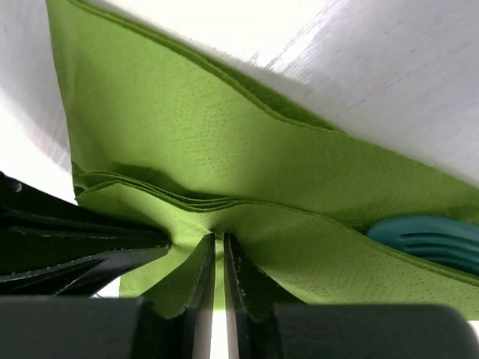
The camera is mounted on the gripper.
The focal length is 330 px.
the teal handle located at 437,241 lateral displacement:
Right 0.067 m
